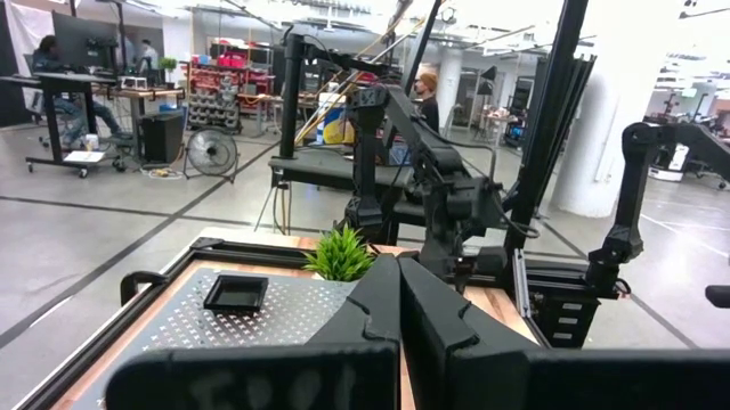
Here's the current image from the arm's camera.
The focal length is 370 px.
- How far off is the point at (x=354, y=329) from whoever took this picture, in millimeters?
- ~64 millimeters
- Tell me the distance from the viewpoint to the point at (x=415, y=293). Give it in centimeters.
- ~8.2 centimeters
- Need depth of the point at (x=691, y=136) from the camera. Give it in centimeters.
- ~64.9 centimeters
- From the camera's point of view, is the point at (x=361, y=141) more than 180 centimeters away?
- No
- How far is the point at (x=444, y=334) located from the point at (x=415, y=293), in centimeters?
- ~1.8 centimeters
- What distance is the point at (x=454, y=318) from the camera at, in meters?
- ~0.069 meters
